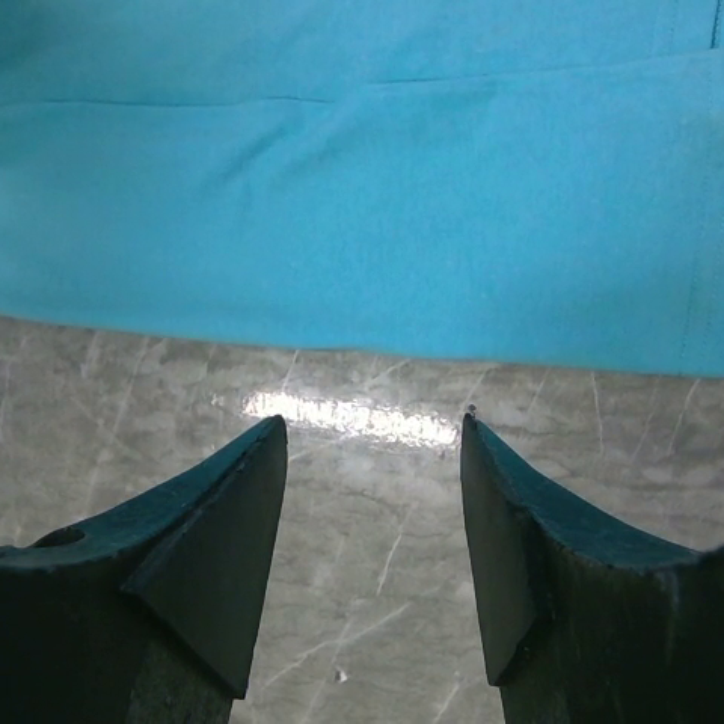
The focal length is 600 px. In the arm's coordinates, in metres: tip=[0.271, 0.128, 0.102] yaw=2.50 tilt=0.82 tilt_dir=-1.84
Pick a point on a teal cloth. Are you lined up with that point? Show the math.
Teal cloth: at (509, 180)
Spot straight below the gripper: (465, 378)
Offset right in the picture ≈ 0.016 m
Offset up in the picture ≈ 0.076 m
Picture right, in the arm's axes = (cos(yaw), sin(yaw)) = (cos(2.50), sin(2.50)) = (-0.801, 0.598)
Picture up, in the arm's axes = (-sin(yaw), cos(yaw)) = (-0.598, -0.801)
Move = offset right × picture right + offset up × picture up = 0.016 × (-0.801, 0.598) + 0.076 × (-0.598, -0.801) = (-0.058, -0.051) m
Goal = tip + move = (0.271, 0.128) + (-0.058, -0.051) = (0.213, 0.077) m
Distance to move = √((-0.058)² + (-0.051)²) = 0.077 m
Lined up (within 0.02 m)? 0.077 ≥ 0.02, so no
